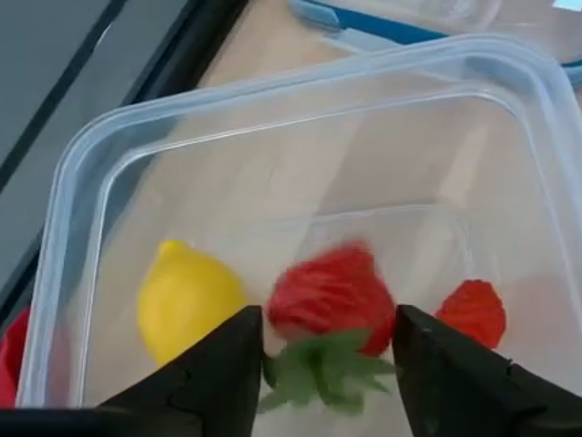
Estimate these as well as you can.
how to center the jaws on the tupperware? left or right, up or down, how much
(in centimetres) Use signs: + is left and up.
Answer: (-6.1, +3.4)
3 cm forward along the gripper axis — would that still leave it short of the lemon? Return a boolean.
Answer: true
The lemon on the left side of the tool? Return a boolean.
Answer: true
